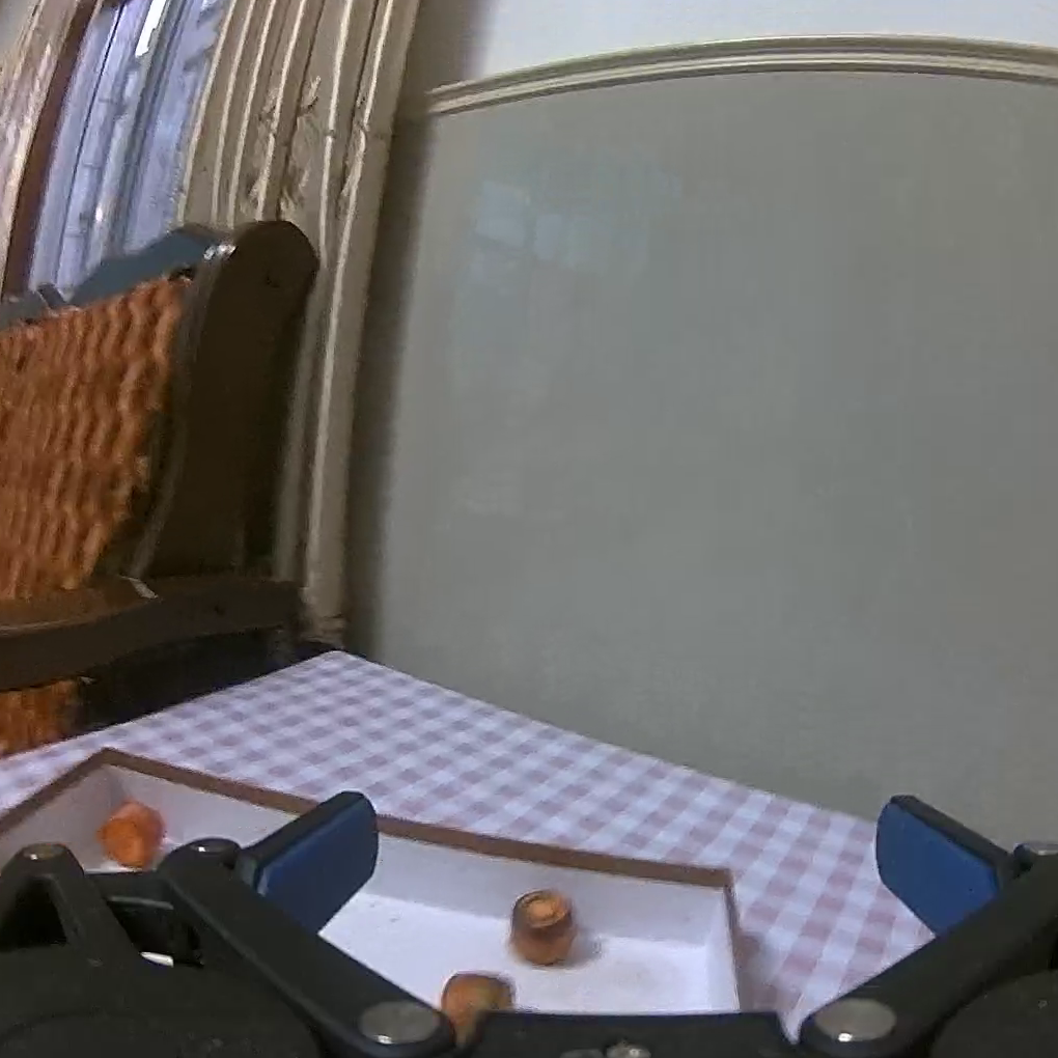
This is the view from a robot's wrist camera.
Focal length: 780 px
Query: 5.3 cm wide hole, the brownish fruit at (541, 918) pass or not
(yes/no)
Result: Yes.
